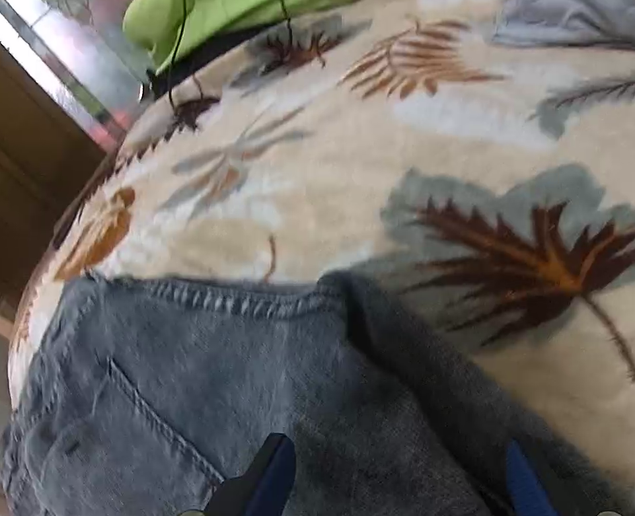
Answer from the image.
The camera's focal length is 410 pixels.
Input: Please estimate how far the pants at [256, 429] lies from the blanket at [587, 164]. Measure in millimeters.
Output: 206 mm
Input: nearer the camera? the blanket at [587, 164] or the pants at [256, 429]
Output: the pants
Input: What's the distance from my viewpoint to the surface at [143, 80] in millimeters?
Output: 890 mm
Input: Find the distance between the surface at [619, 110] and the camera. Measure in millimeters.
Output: 187 mm
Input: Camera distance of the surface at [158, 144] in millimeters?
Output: 474 mm
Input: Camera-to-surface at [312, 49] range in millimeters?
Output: 428 mm
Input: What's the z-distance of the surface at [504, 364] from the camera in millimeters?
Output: 138 mm
